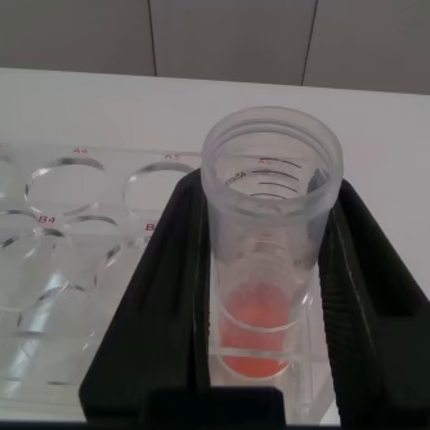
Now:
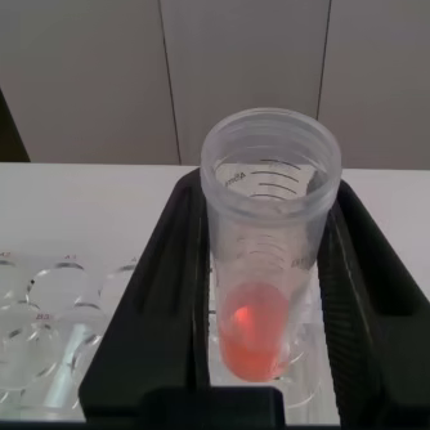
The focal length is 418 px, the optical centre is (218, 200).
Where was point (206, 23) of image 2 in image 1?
out of view
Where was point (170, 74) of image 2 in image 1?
out of view
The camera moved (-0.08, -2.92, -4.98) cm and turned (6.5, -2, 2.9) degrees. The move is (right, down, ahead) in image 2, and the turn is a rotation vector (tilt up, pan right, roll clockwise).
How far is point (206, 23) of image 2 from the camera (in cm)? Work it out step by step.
In image 1: out of view, so can't triangulate
Depth by eye ≈ 99.0 cm
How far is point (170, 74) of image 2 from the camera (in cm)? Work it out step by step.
In image 1: out of view, so can't triangulate
Depth by eye ≈ 107.8 cm
